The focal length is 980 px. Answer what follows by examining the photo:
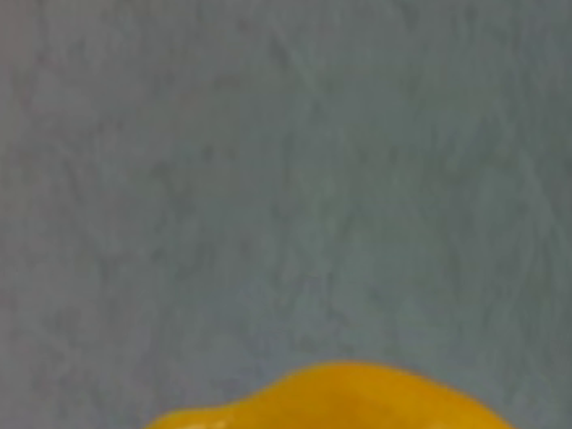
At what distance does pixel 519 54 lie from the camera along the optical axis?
2.123 ft

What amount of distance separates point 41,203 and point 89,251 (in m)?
0.039

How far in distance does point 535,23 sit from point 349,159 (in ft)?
0.534

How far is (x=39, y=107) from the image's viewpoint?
0.492 metres

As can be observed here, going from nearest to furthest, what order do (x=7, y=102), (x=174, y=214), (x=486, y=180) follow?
(x=7, y=102) < (x=174, y=214) < (x=486, y=180)

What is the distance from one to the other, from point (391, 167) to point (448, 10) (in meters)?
0.102

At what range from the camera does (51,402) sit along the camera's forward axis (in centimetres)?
53.8

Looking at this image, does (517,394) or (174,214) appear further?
(517,394)

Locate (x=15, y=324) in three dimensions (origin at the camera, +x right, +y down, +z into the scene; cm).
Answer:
(-13.9, 5.7, 51.6)

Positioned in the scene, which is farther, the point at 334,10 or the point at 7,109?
the point at 334,10

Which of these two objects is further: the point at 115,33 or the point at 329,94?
the point at 329,94

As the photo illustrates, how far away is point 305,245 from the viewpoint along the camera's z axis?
1.972 ft

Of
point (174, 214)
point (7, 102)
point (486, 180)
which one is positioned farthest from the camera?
point (486, 180)

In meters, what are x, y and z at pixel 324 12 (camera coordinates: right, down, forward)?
(0.022, -0.114, 0.560)

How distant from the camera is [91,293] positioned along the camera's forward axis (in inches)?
21.05

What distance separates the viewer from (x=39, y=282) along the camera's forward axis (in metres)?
0.517

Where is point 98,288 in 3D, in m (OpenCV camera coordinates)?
(-0.101, 0.040, 0.536)

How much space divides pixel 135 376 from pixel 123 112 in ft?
0.499

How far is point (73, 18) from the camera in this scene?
489mm

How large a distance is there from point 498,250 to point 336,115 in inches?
7.06

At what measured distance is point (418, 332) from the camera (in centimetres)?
67.1

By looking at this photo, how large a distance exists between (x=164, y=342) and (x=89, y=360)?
0.044m

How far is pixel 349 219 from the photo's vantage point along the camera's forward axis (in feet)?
2.008
